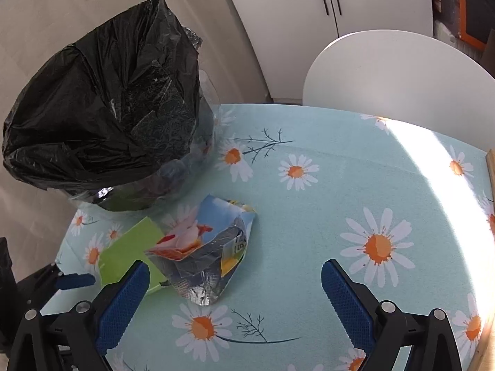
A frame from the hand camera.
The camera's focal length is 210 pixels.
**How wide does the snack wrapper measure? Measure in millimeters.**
88 millimetres

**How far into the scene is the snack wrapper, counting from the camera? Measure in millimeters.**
152 millimetres

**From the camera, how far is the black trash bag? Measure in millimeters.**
116 millimetres

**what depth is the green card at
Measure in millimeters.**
189 millimetres

